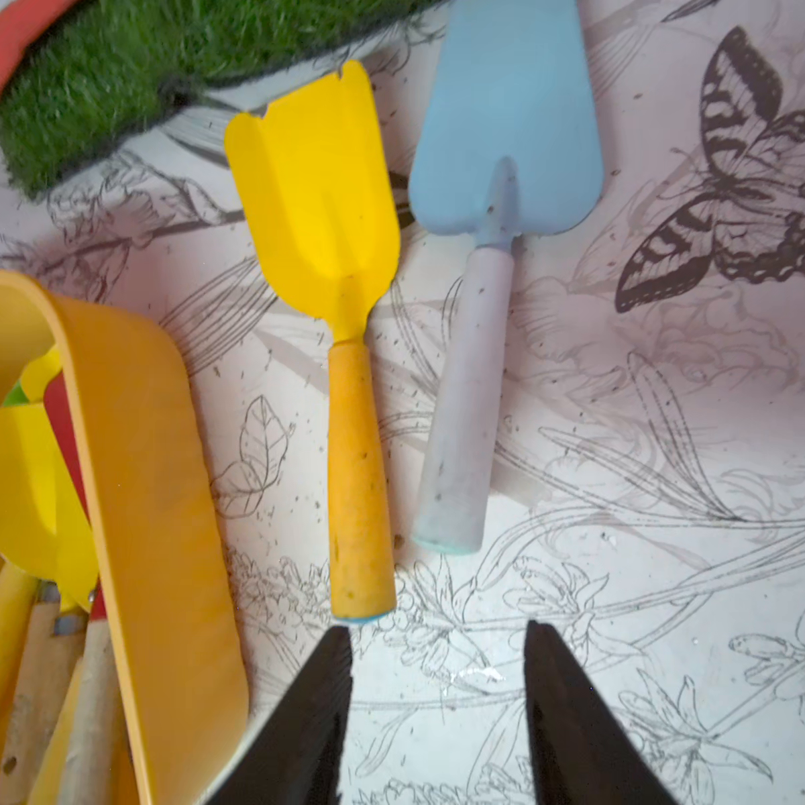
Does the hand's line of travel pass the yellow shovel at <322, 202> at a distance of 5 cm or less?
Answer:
No
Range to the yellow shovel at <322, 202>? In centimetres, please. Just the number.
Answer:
19.6
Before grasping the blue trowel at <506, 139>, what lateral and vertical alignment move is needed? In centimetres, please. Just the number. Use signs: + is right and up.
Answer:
2.3, 9.2
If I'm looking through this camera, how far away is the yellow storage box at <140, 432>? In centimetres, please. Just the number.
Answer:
19.5
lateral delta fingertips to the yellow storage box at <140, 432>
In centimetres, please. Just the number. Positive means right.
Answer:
-13.0
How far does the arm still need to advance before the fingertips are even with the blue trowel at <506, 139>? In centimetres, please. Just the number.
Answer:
12.6
